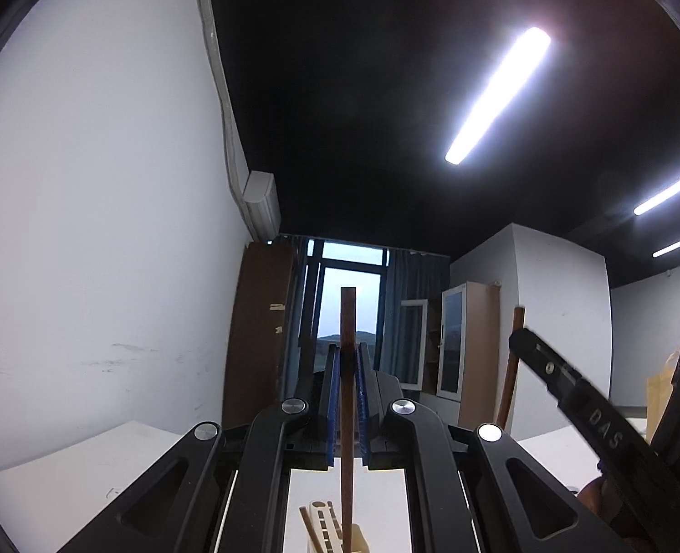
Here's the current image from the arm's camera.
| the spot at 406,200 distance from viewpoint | 239.3 cm |
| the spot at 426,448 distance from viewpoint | 6.1 cm |
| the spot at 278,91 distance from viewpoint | 135.4 cm |
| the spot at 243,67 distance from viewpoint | 114.2 cm |
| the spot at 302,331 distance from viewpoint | 300.3 cm |
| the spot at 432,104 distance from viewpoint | 137.1 cm |
